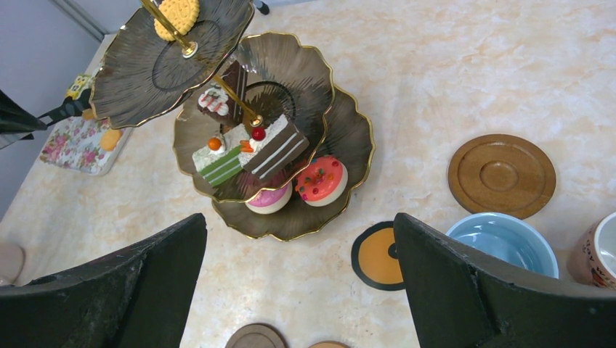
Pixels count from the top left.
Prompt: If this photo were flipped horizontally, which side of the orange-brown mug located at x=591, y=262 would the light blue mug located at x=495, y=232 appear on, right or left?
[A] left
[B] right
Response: [B] right

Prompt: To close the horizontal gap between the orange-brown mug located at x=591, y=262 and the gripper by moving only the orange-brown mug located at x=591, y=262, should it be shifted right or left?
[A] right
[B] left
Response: [B] left

